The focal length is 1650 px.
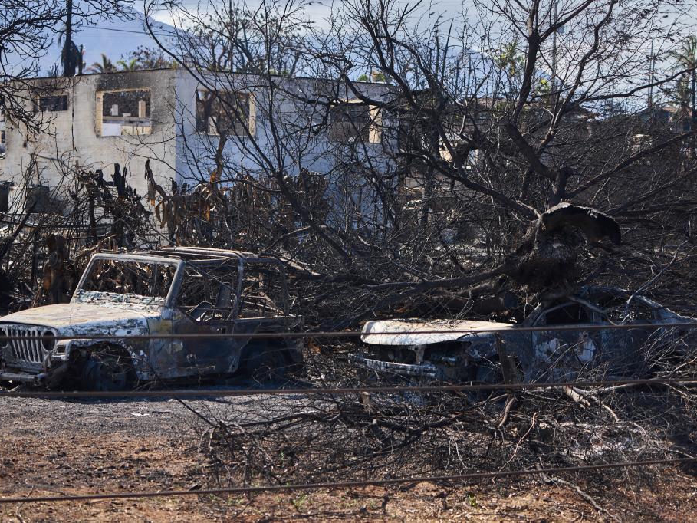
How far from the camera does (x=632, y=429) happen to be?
11.2 meters

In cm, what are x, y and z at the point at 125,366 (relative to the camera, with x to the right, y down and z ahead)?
(-224, 106, 1656)

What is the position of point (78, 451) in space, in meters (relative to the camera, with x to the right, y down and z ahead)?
(-1.92, 1.35, 11.75)

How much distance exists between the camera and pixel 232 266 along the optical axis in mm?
18638

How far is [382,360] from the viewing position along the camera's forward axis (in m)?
16.5

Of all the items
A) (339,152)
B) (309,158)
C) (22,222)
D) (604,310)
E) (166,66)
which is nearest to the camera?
(604,310)

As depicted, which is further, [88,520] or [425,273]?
[425,273]

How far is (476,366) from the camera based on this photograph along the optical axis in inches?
622

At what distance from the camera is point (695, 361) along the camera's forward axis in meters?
12.6

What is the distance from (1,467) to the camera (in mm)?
10784

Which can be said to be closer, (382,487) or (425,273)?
(382,487)

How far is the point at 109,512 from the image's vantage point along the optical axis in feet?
31.6

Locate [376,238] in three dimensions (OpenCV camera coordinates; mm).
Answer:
(354, -290, 21173)

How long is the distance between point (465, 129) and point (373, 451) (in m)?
11.2

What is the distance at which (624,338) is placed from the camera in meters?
15.2

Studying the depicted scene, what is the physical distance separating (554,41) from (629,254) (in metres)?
3.08

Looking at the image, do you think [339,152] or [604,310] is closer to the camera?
[604,310]

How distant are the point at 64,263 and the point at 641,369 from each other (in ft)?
45.6

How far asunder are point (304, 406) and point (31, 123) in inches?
458

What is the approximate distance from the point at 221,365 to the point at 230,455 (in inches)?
282

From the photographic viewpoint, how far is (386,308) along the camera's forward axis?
767 inches

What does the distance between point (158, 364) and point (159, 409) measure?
4.97 ft

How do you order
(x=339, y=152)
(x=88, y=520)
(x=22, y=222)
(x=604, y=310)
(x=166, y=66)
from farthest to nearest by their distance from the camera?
1. (x=166, y=66)
2. (x=22, y=222)
3. (x=339, y=152)
4. (x=604, y=310)
5. (x=88, y=520)
